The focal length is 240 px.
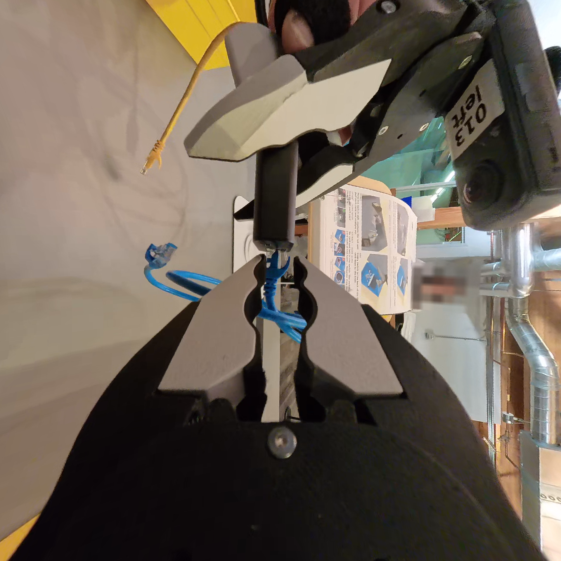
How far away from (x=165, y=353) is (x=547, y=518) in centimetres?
424.5

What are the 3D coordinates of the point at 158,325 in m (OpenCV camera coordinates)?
(-0.159, 0.058, 0.307)

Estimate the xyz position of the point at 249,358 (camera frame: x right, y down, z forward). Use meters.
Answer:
(-0.010, 0.024, 0.072)

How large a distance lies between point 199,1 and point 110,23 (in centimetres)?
10.9

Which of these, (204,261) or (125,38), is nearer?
(125,38)

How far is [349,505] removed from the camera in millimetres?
41

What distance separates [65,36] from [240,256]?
0.357 metres

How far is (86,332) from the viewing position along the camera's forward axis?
0.746 ft

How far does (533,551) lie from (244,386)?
0.209 feet

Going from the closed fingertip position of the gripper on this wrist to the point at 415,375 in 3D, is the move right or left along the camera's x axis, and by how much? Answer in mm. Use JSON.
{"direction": "right", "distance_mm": 39}

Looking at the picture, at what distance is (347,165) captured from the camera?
0.524 ft

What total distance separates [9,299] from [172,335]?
0.640 feet

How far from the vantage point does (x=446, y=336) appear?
4.109 m

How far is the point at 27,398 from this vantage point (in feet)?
0.613

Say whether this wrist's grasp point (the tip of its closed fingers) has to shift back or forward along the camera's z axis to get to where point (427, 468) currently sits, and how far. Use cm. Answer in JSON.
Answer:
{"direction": "back", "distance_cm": 10.6}

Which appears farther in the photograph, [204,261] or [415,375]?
[204,261]

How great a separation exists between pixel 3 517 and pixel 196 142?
298 mm

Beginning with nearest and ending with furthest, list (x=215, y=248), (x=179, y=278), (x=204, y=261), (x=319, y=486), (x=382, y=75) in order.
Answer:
(x=319, y=486) → (x=382, y=75) → (x=179, y=278) → (x=204, y=261) → (x=215, y=248)

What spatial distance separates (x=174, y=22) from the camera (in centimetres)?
30.9

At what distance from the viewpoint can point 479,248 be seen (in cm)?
347.2

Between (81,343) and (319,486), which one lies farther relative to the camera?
(81,343)

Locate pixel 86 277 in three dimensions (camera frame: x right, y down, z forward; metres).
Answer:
(-0.187, -0.003, 0.227)

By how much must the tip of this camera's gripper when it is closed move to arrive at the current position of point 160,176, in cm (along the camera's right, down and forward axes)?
(-15.8, -12.1, 15.7)

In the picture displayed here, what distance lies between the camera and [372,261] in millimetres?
533

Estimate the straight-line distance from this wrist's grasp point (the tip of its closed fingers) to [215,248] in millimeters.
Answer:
303

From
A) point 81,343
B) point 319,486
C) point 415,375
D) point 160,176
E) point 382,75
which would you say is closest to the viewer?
point 319,486

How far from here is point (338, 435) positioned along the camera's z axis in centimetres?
5.1
